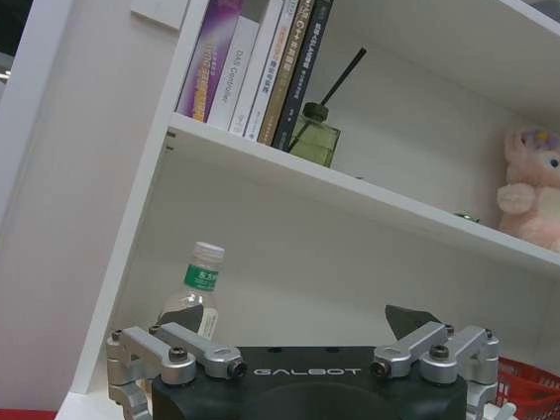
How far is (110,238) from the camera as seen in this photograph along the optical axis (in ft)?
2.213

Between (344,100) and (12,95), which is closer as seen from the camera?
(12,95)

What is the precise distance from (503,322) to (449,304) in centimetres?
16.5

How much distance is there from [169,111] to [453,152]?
64.9 cm

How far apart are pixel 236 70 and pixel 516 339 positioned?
89.5 cm

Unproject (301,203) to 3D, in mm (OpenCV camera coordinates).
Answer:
(42, -12, 761)

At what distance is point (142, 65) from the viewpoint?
2.249 feet

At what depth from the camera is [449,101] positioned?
2.802 feet

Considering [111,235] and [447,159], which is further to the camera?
[447,159]

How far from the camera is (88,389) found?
1.467 ft

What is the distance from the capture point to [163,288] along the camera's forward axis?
692mm

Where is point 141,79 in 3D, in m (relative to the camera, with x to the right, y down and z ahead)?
(-0.243, -0.227, 0.685)

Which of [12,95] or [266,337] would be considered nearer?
[12,95]

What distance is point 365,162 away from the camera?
31.55 inches

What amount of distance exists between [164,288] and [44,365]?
23.4cm

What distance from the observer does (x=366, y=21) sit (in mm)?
734

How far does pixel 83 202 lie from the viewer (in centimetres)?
66.3
